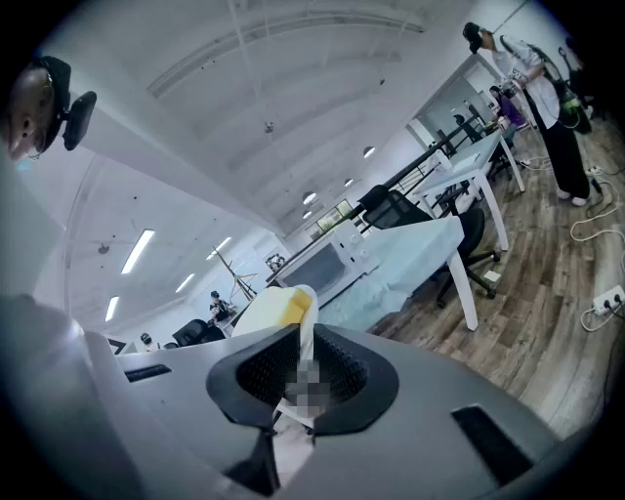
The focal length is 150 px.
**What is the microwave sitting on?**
A table with a pale blue cover

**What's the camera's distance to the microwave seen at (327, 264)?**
approx. 66.2cm

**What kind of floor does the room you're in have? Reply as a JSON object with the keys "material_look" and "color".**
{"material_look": "wood planks", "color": "brown"}

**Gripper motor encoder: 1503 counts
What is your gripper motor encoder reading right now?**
1503 counts

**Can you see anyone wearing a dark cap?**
Yes, someone standing on the right is wearing a dark cap.

